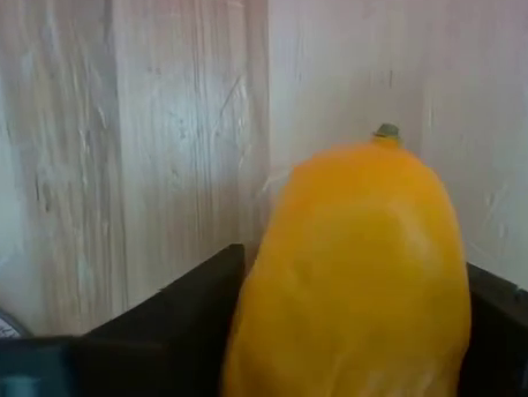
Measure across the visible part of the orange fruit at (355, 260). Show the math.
Actual size ≈ 4.3 cm
Edge pixels: (255, 260), (464, 260)
Size in the image = 464 - 255 = 209 px
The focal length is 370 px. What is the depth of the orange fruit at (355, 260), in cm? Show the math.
Depth = focal length * actual size / size in the image = 370 * 4.3 / 209 = 7.6 cm
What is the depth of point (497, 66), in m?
0.104
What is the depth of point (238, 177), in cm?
10.9
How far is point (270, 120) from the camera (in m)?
0.107
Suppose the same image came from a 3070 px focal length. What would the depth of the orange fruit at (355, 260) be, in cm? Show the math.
Depth = focal length * actual size / size in the image = 3070 * 4.3 / 209 = 63.2 cm
